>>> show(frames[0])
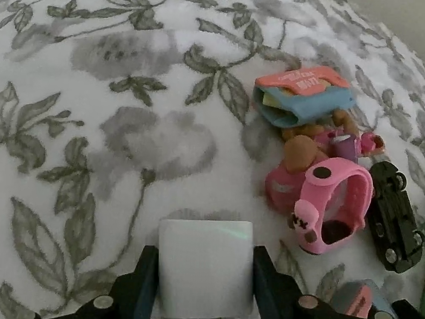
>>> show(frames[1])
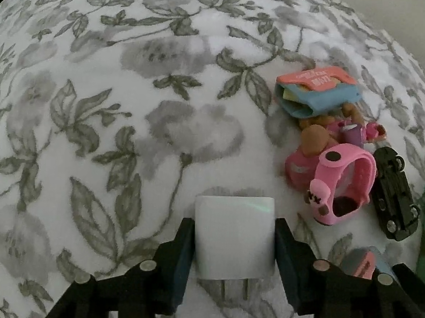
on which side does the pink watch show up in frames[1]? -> right
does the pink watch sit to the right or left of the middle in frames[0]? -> right
